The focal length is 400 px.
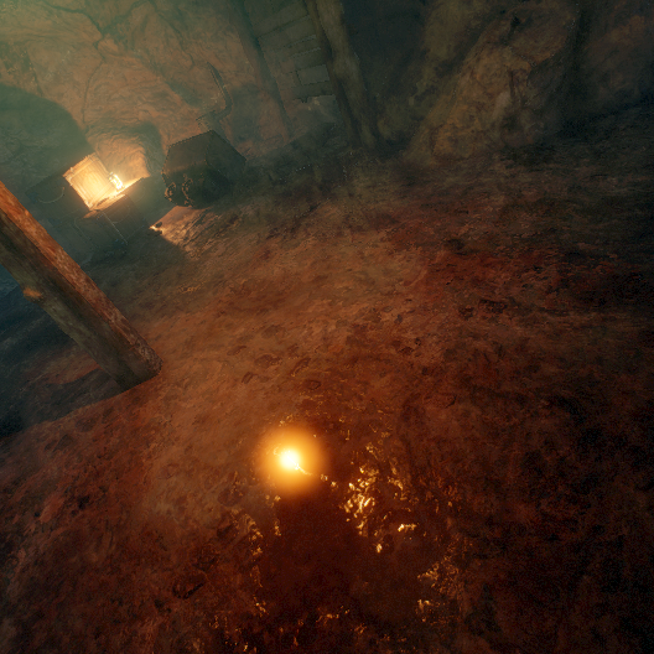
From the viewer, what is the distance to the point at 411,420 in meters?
2.76

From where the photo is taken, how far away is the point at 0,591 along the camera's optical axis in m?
3.02

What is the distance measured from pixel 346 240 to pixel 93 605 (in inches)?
163

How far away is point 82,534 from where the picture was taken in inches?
123

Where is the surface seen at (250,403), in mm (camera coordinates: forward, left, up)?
(3361, 647, -636)

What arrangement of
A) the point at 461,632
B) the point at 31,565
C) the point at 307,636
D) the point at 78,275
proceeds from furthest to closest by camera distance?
the point at 78,275
the point at 31,565
the point at 307,636
the point at 461,632

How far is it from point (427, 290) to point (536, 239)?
3.56 feet

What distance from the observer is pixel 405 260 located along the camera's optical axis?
419 centimetres

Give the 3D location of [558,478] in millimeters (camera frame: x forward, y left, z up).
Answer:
(2163, -1221, -798)

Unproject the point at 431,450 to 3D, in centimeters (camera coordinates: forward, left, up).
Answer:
(255, -66, -77)

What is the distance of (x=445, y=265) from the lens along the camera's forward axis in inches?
153

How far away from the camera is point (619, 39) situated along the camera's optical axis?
4.62 meters

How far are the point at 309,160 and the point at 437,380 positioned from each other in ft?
21.8

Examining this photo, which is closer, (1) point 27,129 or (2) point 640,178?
(2) point 640,178

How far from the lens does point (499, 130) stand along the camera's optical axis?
16.8 ft

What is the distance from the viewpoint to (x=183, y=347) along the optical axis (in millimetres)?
4618

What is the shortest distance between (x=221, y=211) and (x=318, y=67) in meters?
4.90

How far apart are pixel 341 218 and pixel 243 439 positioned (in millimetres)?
3568

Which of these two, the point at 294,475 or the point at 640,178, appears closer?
the point at 294,475

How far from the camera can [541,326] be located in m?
2.93

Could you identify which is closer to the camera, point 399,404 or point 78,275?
point 399,404

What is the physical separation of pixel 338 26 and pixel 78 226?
6838mm

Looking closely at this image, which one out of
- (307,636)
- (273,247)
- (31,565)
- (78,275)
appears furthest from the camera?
(273,247)
